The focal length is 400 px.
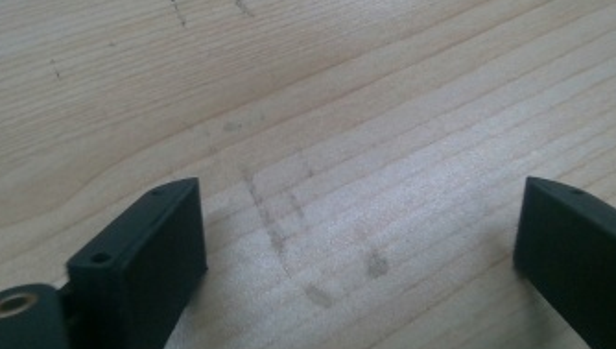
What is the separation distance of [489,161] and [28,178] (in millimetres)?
139

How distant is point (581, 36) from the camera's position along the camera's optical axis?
13.4 centimetres

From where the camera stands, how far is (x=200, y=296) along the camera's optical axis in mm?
107

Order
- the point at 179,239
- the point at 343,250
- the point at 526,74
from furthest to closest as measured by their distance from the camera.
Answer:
the point at 526,74, the point at 343,250, the point at 179,239

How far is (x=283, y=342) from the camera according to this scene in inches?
4.04

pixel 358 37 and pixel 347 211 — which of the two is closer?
pixel 347 211

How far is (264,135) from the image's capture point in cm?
12.5

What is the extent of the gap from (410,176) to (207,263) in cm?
6.3

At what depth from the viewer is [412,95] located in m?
0.130

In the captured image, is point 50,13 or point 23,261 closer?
point 23,261

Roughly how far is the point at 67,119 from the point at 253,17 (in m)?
0.070

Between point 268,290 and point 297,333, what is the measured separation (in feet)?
0.044

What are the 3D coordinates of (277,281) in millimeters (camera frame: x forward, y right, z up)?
(108, -8, -29)

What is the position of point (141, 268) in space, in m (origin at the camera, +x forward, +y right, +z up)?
(0.067, -0.028, -0.016)

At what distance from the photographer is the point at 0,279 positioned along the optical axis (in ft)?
0.361

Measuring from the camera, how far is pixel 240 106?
0.129 m

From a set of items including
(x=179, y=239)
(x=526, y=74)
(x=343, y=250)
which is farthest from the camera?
(x=526, y=74)

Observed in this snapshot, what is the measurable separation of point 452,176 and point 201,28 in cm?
9.8

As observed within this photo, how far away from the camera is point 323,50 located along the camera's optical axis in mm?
137

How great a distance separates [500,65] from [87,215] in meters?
0.138

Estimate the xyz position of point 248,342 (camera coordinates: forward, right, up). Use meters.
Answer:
(0.103, -0.015, -0.043)

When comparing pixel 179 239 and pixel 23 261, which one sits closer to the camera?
pixel 179 239

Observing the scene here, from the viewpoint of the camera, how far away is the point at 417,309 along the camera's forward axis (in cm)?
10.5
